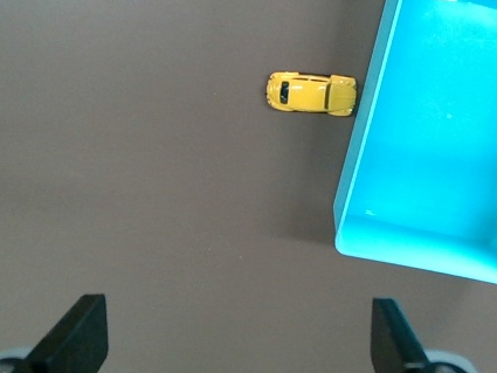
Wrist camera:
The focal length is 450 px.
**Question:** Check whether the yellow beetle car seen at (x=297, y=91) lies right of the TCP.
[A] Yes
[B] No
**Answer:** A

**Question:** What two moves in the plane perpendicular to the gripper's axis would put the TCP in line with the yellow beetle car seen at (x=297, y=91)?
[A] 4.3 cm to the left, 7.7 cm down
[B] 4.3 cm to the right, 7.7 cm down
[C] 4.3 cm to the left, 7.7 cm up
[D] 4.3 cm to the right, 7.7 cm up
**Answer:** D

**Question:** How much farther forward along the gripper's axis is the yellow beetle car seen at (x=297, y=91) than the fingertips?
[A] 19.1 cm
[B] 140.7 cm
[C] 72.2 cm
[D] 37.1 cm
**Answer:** D

